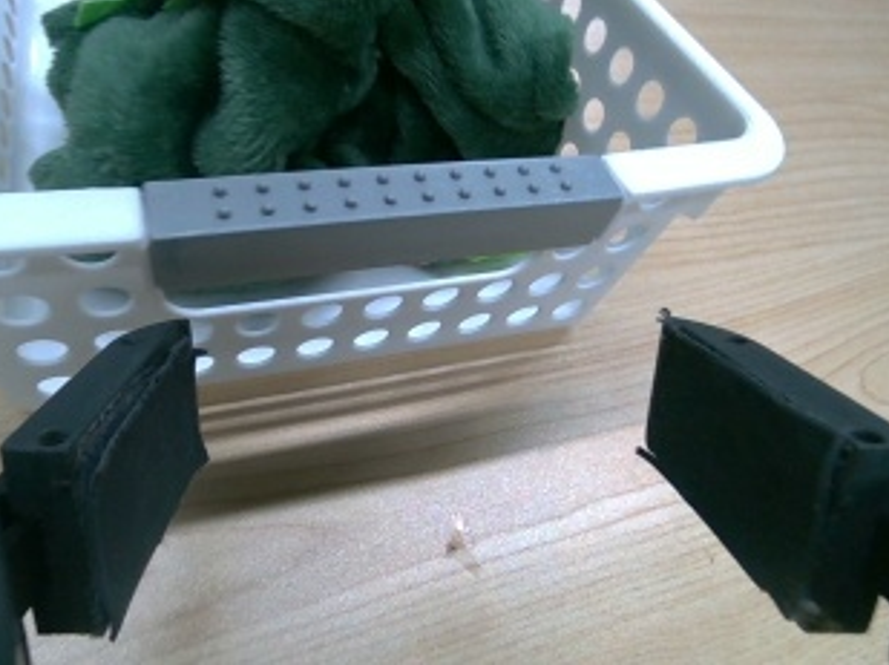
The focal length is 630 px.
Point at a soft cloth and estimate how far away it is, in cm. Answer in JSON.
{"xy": [326, 61], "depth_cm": 13.0}
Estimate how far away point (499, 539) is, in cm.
14.4
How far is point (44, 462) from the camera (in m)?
0.062
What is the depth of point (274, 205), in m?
0.094
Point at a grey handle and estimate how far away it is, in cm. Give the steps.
Pixel: (384, 217)
Edge pixels: (152, 238), (622, 199)
Size in the image = √((622 − 152)² + (238 − 199)²) = 472 px
Actual size ≈ 7.8 cm
Depth = focal length × actual size ÷ size in the image = 630 × 7.8 ÷ 472 = 10.4 cm
